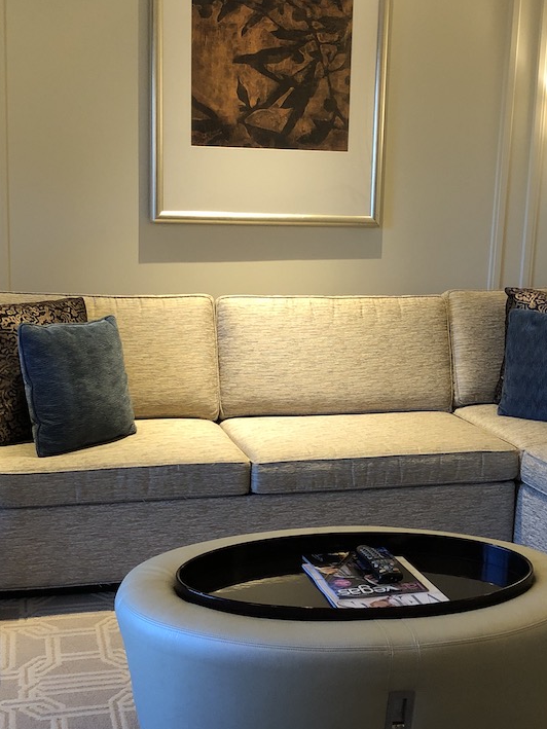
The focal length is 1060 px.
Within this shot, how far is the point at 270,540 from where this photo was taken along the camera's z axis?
2584 mm

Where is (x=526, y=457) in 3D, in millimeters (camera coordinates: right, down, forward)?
(840, 307, 3475)

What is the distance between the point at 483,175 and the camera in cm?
432

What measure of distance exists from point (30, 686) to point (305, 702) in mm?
967

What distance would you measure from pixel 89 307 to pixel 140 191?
55 cm

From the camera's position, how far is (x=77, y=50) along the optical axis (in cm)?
387

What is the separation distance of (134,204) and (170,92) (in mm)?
435

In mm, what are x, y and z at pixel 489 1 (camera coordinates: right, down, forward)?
(865, -1449, 4222)

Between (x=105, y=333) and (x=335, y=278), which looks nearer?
(x=105, y=333)

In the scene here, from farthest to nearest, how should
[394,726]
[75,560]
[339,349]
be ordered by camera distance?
[339,349], [75,560], [394,726]

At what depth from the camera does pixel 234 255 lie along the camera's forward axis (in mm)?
4137

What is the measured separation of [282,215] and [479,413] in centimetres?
108

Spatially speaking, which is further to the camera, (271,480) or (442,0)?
(442,0)

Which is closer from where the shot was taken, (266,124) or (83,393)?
(83,393)

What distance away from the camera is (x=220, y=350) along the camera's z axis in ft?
12.8

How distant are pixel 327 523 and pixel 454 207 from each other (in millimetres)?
1590

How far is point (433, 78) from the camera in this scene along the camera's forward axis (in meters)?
4.22

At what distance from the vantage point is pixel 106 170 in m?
3.95

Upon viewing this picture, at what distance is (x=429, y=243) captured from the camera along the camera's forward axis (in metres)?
4.31

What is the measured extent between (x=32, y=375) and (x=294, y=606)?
1374mm

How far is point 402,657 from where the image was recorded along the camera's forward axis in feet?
6.60

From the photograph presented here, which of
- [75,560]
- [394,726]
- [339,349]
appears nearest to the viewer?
[394,726]

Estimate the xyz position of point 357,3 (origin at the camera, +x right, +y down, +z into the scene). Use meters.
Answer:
(0.32, -1.39, 4.08)
